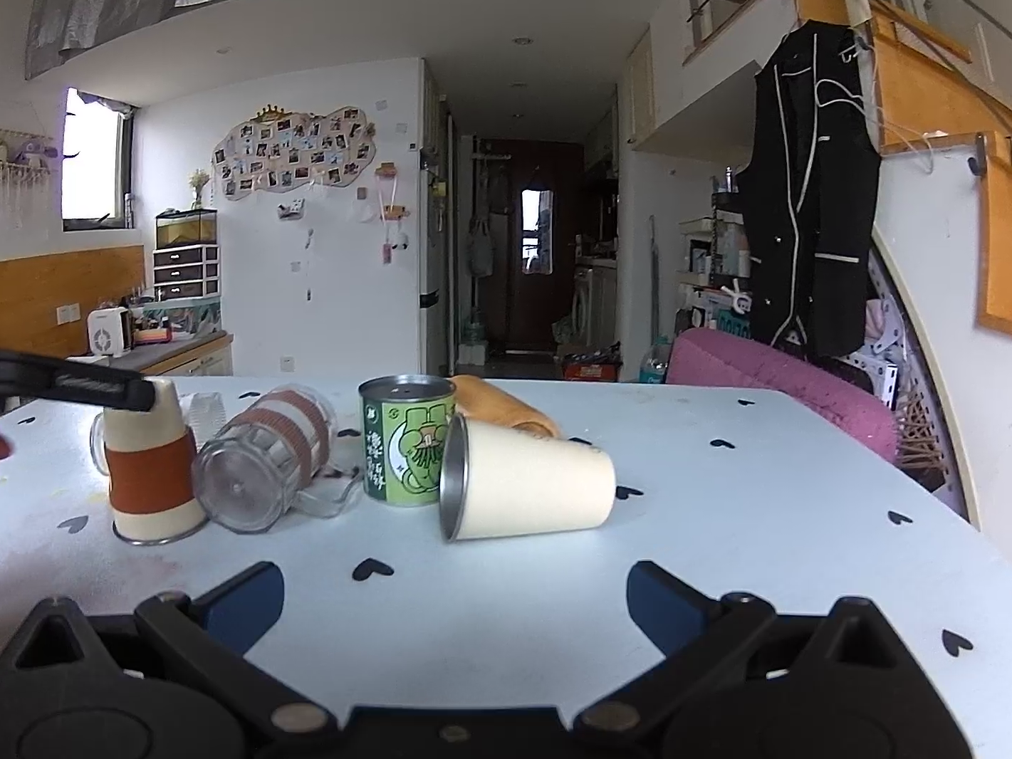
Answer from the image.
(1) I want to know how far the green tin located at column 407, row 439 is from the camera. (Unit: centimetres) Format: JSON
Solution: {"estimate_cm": 37.0}
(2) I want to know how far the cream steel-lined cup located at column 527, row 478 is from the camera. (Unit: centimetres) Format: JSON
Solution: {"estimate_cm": 31.3}
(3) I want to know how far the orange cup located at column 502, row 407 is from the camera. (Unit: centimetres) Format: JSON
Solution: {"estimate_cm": 39.2}
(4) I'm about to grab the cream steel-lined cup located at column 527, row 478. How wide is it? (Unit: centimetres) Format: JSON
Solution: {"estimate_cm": 6.3}
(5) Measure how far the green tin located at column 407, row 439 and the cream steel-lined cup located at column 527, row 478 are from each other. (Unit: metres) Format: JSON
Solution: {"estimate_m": 0.098}
